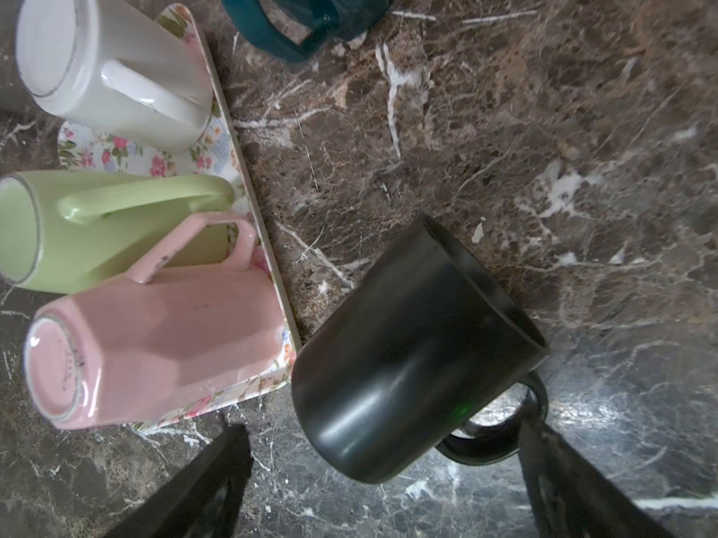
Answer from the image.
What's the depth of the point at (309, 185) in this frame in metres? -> 0.224
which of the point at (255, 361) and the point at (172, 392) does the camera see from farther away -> point at (255, 361)
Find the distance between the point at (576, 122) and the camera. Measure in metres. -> 0.148
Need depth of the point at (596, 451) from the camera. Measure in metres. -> 0.151
